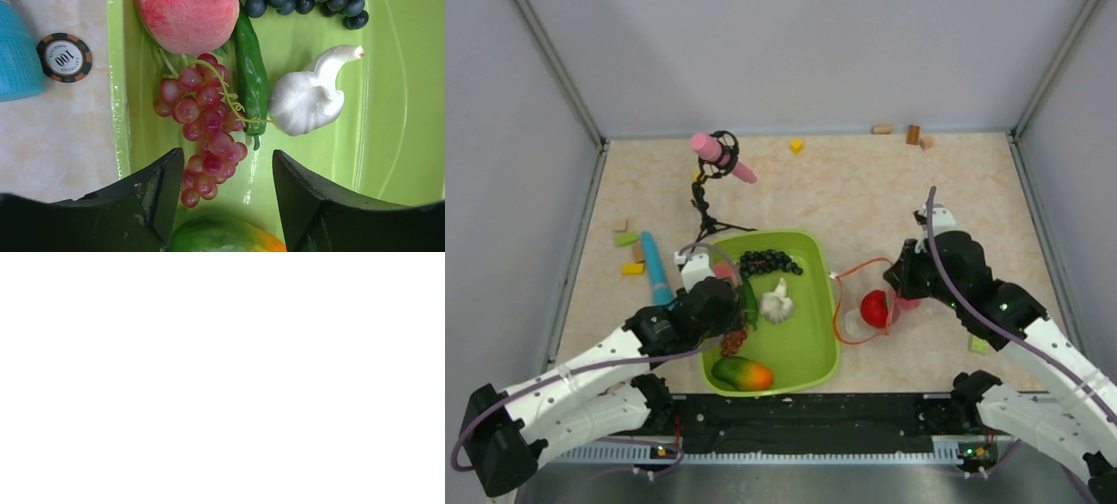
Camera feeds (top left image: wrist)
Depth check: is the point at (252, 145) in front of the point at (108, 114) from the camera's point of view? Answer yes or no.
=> No
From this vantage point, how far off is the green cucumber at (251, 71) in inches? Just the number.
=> 7.8
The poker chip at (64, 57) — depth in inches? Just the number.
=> 7.2
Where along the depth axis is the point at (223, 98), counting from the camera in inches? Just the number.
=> 7.4
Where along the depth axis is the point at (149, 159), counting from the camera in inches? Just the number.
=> 7.2
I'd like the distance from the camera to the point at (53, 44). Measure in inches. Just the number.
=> 7.1
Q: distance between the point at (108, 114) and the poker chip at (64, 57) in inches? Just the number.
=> 2.2
